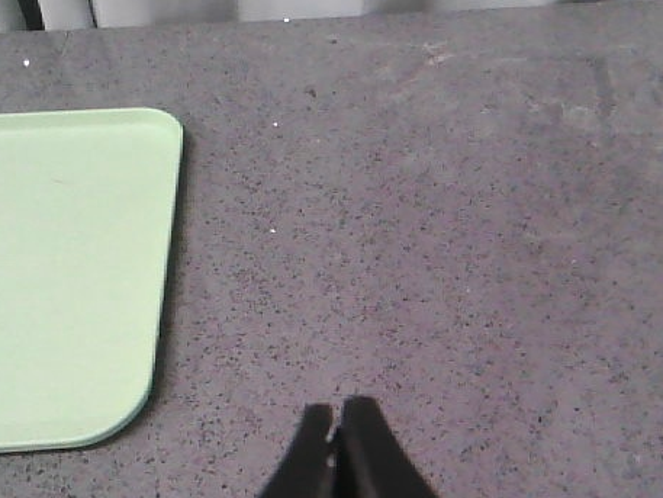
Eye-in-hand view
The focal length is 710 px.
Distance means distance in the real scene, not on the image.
Euclidean distance pixel (562, 385) to pixel (467, 449): 2.5 in
pixel (451, 108) / pixel (70, 131) distance: 10.8 in
range pixel (662, 180) to pixel (67, 225): 15.0 in
shallower of pixel (662, 180) and pixel (467, 449): pixel (467, 449)
pixel (70, 131) z-depth: 20.2 in
farther-by pixel (451, 108) vs pixel (67, 225): 3.2 in
pixel (38, 230) distance to camera: 17.6 in
